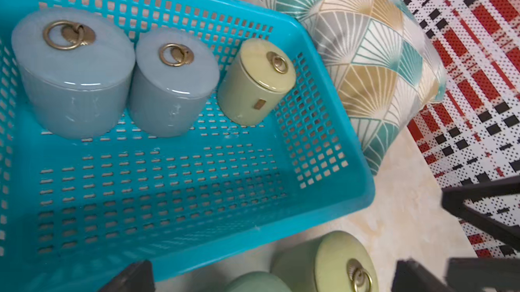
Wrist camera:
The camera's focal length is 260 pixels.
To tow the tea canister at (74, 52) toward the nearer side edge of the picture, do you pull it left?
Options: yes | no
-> yes
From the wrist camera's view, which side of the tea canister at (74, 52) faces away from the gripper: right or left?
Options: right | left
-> left
